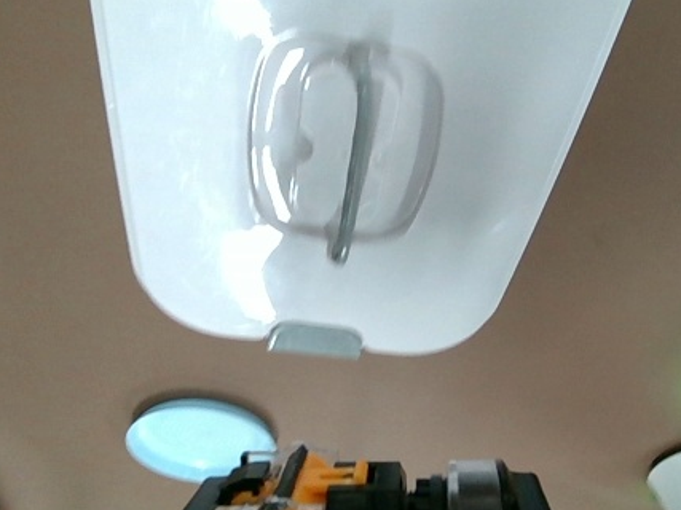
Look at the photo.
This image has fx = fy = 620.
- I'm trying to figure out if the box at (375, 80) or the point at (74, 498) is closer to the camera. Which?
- Should be the box at (375, 80).
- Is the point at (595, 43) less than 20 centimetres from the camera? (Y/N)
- N.
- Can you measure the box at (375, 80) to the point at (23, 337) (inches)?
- I get 22.0 inches.
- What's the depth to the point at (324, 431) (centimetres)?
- That's 80.9 centimetres.
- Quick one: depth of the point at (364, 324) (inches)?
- It's 16.6 inches away.
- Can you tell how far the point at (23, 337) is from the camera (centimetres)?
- The camera is 69.5 centimetres from the point at (23, 337).
